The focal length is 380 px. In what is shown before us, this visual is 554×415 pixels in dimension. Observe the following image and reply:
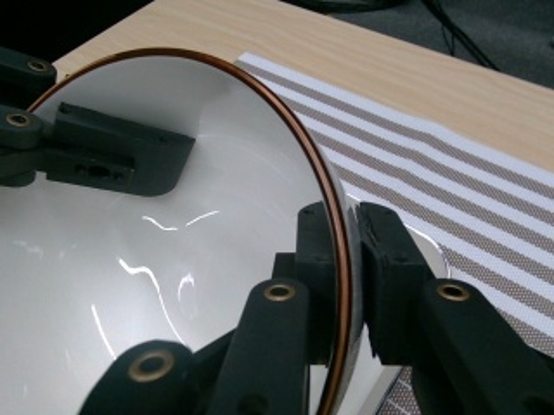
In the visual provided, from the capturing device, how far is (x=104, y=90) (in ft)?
0.325

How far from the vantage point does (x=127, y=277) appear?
0.153m

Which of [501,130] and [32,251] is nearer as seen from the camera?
[32,251]

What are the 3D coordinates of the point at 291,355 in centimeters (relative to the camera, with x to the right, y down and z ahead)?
(0.2, 2.1, 5.3)

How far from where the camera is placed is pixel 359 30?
41.3cm

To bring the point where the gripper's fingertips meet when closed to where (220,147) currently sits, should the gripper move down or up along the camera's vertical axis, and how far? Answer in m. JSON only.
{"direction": "up", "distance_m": 0.024}

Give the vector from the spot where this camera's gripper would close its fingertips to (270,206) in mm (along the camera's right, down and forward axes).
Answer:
(-21, -7, 13)

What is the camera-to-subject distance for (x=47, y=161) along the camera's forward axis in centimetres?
9.3

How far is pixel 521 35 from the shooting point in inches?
52.56

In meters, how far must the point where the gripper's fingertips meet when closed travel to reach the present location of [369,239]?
0.030

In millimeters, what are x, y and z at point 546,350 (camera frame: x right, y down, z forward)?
(160, 85, 209)

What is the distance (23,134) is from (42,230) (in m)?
0.052

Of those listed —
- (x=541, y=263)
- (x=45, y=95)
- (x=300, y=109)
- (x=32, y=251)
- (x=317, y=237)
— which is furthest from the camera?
(x=300, y=109)

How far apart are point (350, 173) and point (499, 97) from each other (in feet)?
0.544

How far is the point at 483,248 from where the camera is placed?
250 mm

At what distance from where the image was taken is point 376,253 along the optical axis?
0.245ft

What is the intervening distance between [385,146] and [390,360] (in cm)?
26.3

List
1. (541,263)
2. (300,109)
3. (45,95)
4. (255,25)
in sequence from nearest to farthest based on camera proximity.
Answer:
1. (45,95)
2. (541,263)
3. (300,109)
4. (255,25)

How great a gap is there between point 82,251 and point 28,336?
33 mm

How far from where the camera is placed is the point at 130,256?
0.153 metres

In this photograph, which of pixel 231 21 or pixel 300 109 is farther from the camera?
pixel 231 21

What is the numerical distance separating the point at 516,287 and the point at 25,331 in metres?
0.262

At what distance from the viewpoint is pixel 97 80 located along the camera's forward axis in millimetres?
97

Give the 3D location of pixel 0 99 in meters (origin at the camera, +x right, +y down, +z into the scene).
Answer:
(-0.088, -0.035, 0.128)

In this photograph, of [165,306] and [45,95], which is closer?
[45,95]

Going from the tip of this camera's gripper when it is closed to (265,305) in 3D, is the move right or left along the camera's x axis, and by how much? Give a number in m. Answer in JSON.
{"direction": "left", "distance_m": 0.021}

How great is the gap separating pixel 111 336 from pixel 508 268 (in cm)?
23.6
